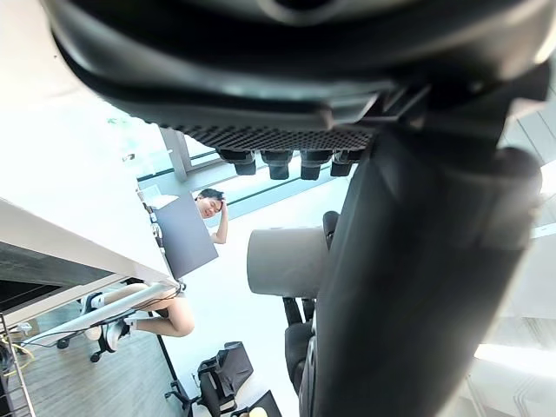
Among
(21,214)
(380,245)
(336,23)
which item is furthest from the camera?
(21,214)

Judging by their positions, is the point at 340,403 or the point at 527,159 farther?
the point at 340,403

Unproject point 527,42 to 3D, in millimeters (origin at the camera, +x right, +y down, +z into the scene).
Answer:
(34, -26, 36)

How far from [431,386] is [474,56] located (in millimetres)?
69

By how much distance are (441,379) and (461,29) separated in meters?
0.071

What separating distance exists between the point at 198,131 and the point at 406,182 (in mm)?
53

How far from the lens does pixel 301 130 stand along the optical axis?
63mm

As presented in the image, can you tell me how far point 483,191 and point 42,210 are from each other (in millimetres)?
345

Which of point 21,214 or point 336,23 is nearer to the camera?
point 336,23

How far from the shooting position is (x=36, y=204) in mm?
243

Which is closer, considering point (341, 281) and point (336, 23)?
point (336, 23)

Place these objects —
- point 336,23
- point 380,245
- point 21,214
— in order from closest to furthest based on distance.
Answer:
point 336,23 → point 380,245 → point 21,214

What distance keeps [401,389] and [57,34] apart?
0.102 m

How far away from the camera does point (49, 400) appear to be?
3.833ft

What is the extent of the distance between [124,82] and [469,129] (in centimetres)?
6.5

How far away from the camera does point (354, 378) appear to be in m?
0.070

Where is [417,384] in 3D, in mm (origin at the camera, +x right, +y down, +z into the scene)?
(30, 39, 62)

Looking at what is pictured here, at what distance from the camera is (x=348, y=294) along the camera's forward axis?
0.066m

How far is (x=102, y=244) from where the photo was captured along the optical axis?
344 mm

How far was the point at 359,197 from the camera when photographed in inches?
2.42

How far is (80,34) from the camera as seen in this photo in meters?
0.042

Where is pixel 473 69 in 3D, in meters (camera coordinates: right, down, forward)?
(0.030, -0.025, 0.042)

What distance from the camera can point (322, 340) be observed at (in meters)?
0.076
